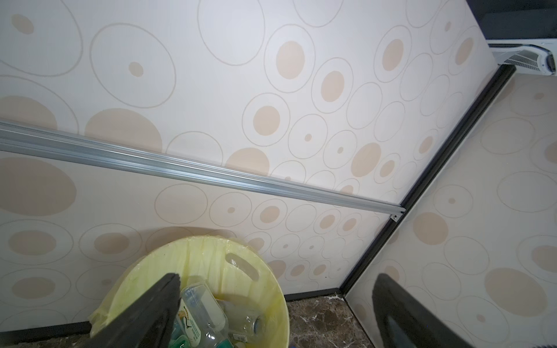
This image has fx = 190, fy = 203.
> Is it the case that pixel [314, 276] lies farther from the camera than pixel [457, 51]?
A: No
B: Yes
B
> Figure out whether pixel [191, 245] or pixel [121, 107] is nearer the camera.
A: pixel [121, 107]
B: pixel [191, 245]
A
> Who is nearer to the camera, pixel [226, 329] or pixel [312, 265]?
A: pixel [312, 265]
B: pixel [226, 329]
B
